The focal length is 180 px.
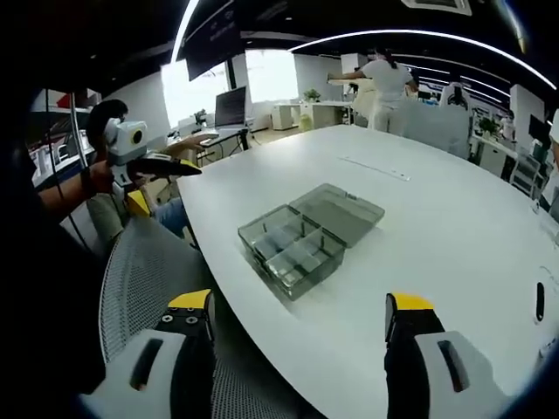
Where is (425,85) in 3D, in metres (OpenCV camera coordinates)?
(3.443, -3.339, 2.992)

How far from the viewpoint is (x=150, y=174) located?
263mm

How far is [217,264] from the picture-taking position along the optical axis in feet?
1.059

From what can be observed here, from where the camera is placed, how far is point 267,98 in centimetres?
443.5

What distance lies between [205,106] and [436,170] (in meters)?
4.625

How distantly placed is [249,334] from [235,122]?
1.027 m

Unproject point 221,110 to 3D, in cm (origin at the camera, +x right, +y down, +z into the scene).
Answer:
(-46.4, -65.2, 98.0)

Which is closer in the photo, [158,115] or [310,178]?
[310,178]

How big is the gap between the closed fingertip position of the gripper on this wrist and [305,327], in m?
0.136

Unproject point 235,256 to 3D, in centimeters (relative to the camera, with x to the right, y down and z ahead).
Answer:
(-11.4, 8.5, 33.9)

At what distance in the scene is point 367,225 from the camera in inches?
12.36

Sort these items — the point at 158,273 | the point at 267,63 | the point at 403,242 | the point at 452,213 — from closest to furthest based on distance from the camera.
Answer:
the point at 158,273 → the point at 403,242 → the point at 452,213 → the point at 267,63

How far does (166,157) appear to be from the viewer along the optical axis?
10.77 inches

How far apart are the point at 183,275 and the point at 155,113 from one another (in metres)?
4.589

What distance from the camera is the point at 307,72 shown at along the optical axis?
4.629 meters

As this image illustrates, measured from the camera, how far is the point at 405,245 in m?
0.308

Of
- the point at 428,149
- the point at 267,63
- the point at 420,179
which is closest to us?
the point at 420,179

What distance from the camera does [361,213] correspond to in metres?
0.346

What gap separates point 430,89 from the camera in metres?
2.998

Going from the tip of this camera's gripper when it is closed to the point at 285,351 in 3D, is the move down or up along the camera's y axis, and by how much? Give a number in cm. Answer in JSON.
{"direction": "down", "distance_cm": 12.6}

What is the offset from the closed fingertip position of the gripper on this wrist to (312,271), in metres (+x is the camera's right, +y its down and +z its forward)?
(0.013, 0.022, 0.108)

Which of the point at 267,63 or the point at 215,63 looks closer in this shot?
the point at 215,63

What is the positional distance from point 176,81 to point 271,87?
2621 millimetres

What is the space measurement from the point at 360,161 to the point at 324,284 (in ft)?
1.751

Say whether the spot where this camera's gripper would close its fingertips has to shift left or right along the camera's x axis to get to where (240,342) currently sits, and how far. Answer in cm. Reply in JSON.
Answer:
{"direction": "left", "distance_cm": 8.9}

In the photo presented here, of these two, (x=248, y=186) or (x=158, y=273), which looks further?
(x=248, y=186)

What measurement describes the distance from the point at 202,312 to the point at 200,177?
737 mm
